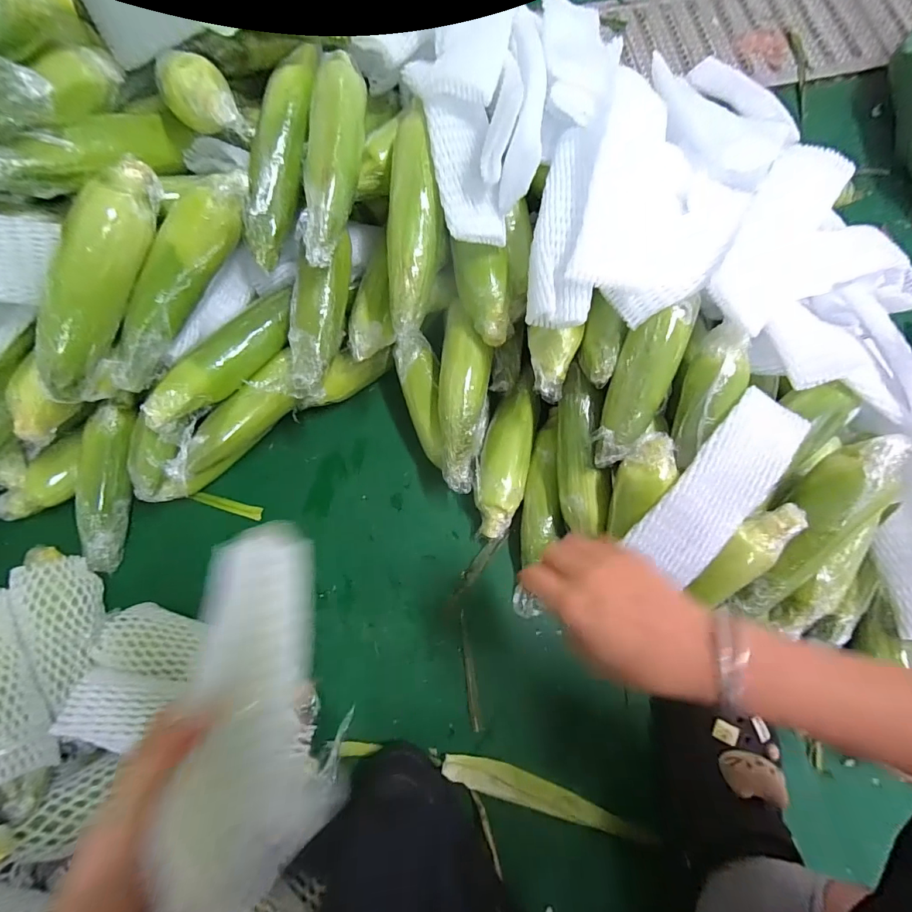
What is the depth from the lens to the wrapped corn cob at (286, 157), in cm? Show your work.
Edges: (296, 48), (265, 271)
Real size across the view ~ 23.0 cm
Apparent size = sqrt((296 - 265)**2 + (271 - 48)**2) = 225 px
Focal length ~ 440 px
Distance = focal length * real size / apparent size = 440 * 23.0 / 225 = 45.0 cm
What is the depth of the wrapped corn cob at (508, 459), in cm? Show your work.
Edges: (519, 381), (489, 540)
Real size across the view ~ 20.1 cm
Apparent size = sqrt((519 - 489)**2 + (540 - 381)**2) = 162 px
Distance = focal length * real size / apparent size = 440 * 20.1 / 162 = 54.6 cm
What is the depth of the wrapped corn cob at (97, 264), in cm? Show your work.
Edges: (141, 161), (50, 395)
Real size across the view ~ 23.5 cm
Apparent size = sqrt((141 - 50)**2 + (395 - 161)**2) = 251 px
Distance = focal length * real size / apparent size = 440 * 23.5 / 251 = 41.2 cm
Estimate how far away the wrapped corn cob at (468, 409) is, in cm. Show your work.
Edges: (468, 318), (454, 492)
Real size across the view ~ 20.7 cm
Apparent size = sqrt((468 - 454)**2 + (492 - 318)**2) = 175 px
Distance = focal length * real size / apparent size = 440 * 20.7 / 175 = 52.0 cm
